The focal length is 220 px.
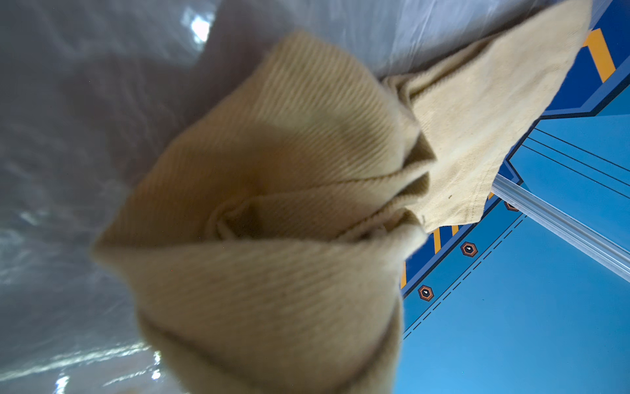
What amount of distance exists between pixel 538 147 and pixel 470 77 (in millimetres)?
659

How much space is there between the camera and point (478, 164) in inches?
8.04

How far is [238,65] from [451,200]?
24.7cm

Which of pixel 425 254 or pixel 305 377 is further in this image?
pixel 425 254

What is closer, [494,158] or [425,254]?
[494,158]

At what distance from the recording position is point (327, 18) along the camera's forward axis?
0.208 ft

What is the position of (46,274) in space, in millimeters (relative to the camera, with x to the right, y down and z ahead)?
(-72, 21, 60)

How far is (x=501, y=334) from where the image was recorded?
2.113 ft

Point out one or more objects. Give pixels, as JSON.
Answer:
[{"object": "cloth", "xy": [272, 204]}]

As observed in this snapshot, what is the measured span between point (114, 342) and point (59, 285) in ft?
0.15

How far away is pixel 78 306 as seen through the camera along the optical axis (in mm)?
72

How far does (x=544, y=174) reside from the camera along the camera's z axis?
0.60 meters

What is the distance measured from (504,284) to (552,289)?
10.8 cm

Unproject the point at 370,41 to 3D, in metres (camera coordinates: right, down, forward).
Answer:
(0.022, -0.050, 0.078)

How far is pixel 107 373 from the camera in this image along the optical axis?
0.344 feet

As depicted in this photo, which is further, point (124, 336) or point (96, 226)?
point (124, 336)

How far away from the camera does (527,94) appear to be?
0.16 m

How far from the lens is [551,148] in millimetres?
527
